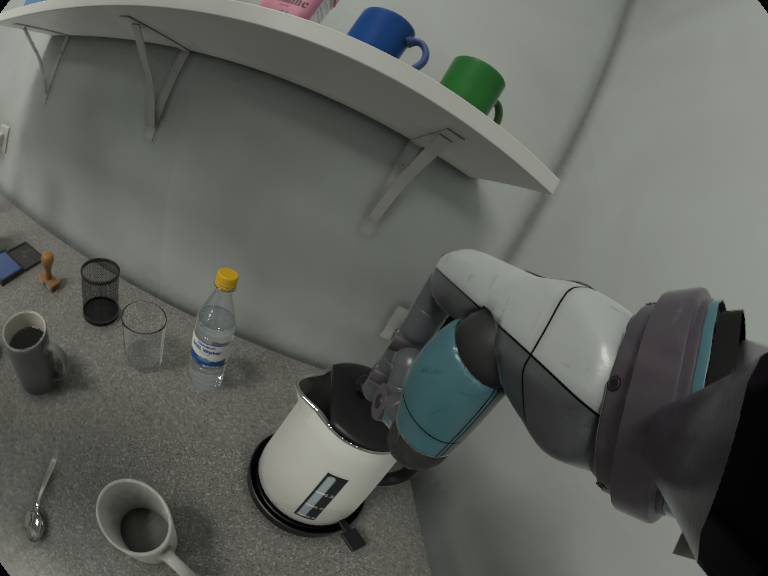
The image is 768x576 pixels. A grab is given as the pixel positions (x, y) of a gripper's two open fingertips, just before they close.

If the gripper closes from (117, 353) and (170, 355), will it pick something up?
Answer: No

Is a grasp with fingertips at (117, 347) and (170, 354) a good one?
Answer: No

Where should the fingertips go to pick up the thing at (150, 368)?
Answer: [[119, 342], [168, 344]]

